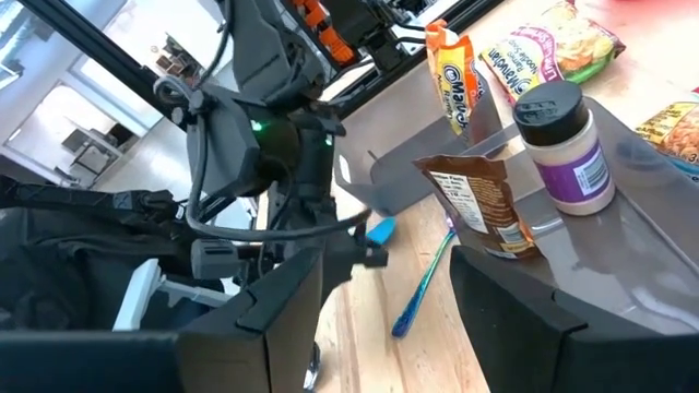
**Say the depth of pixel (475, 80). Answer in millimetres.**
Approximately 346 mm.

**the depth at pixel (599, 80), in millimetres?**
Approximately 371 mm.

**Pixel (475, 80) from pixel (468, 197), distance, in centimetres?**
Approximately 13.9 cm.

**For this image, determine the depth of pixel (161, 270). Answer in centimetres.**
Approximately 104.4 cm.

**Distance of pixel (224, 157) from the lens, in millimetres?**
Approximately 240 mm.

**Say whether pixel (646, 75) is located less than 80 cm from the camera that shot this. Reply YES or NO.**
YES.

